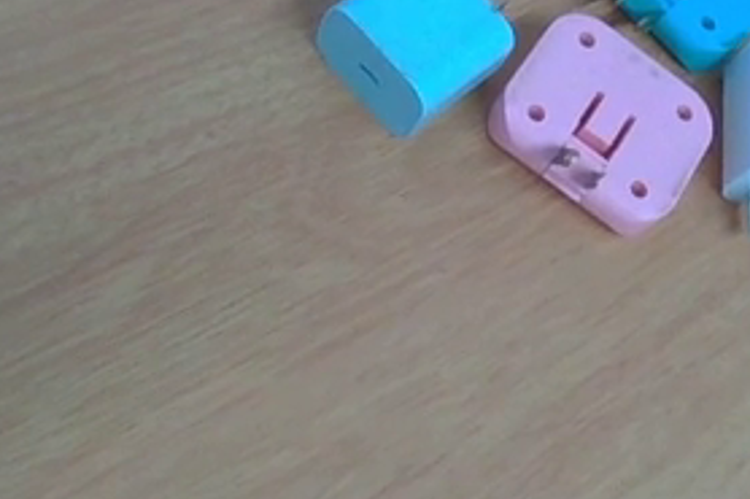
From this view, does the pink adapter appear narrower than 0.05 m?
no

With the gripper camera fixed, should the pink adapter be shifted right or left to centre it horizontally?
left

